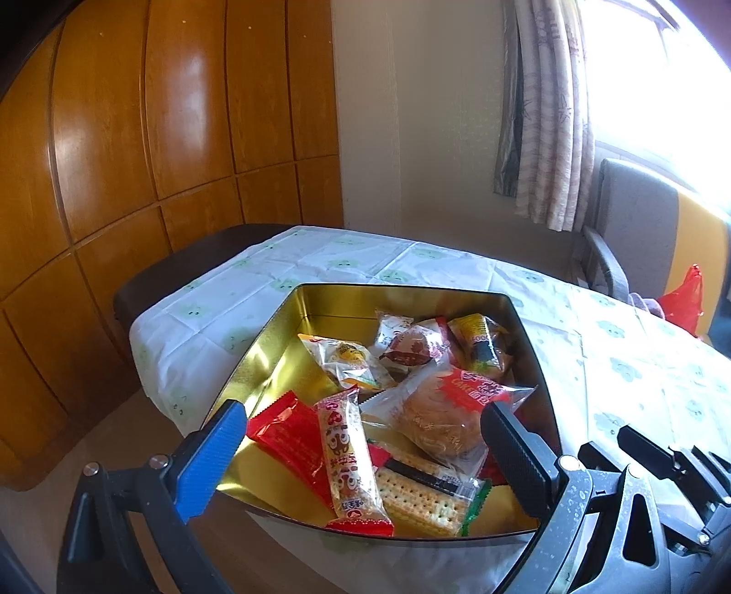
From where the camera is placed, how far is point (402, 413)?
227mm

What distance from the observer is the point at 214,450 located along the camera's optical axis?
3.08 inches

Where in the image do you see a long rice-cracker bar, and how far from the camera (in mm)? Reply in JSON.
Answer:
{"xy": [352, 462], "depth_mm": 168}

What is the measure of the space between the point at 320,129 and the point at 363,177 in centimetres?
40.7

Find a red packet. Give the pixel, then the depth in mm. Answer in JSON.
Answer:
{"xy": [283, 430], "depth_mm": 220}

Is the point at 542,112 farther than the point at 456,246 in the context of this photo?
No

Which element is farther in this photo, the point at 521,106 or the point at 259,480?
the point at 521,106

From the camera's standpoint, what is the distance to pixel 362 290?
357 mm

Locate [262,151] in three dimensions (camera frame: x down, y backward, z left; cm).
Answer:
(-79.6, -111.2, 48.1)

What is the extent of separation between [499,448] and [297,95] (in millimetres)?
1645

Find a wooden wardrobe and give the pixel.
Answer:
[137, 137]

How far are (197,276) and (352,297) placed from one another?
16.28 inches

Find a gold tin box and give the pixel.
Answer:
(293, 329)

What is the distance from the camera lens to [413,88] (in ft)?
3.598

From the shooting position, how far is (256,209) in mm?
1221

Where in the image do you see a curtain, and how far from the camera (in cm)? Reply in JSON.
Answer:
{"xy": [548, 114], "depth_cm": 67.2}

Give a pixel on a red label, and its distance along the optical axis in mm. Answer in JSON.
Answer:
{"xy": [474, 387], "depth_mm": 199}

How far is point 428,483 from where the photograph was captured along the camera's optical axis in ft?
0.585

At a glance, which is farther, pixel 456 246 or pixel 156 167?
pixel 456 246

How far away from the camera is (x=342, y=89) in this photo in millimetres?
1286

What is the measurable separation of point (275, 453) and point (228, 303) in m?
0.313

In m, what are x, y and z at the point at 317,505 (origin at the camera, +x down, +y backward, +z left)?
(0.149, -0.186, 0.036)

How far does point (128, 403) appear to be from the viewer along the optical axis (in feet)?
3.000
